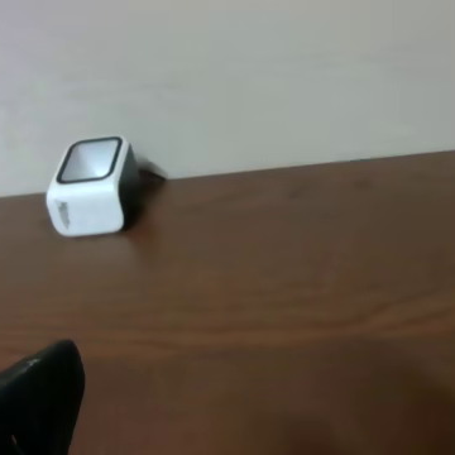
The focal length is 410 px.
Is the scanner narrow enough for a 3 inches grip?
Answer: No.
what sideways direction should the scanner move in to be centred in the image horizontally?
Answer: Right.
